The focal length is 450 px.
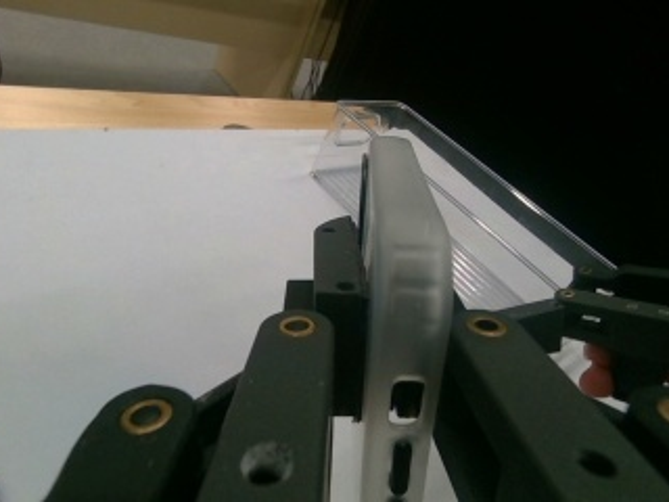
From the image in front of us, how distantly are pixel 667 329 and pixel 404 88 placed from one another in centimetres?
102.6

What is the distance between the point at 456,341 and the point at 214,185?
1.011 feet

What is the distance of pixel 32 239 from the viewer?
0.807 ft

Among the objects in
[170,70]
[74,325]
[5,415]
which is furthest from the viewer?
[170,70]

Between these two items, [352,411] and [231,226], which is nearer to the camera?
[352,411]

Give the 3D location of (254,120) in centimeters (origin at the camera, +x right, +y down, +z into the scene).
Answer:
(-9.0, -14.6, 50.1)

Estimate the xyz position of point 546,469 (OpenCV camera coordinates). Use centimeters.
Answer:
(2.3, 2.3, 4.9)

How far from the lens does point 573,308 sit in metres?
0.192

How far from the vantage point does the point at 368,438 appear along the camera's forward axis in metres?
0.080

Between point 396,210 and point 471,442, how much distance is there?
40 mm

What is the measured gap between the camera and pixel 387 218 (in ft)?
0.255

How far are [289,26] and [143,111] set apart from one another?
4.170 ft

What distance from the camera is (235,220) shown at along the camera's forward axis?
33.1 cm

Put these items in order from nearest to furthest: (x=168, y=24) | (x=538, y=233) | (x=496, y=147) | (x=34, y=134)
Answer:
(x=34, y=134), (x=538, y=233), (x=496, y=147), (x=168, y=24)

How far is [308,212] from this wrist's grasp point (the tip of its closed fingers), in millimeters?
267

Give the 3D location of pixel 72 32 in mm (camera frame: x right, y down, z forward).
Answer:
(-759, -632, 1262)

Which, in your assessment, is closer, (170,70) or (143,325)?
(143,325)

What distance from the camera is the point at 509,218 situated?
0.406m

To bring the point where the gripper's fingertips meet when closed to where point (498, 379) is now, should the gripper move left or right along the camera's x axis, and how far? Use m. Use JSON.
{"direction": "right", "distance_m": 0.017}

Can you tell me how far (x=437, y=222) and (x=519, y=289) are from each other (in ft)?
1.187

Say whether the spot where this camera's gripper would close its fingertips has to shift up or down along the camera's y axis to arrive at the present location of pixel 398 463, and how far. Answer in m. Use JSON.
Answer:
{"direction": "down", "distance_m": 0.031}

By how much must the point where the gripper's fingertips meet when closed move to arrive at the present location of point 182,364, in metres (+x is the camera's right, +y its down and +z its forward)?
(-0.083, 0.052, 0.115)

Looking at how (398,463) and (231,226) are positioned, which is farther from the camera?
(231,226)

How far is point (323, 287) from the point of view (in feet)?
0.272

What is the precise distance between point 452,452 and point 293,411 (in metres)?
0.035

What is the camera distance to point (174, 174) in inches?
13.49

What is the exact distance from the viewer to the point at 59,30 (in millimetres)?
1240
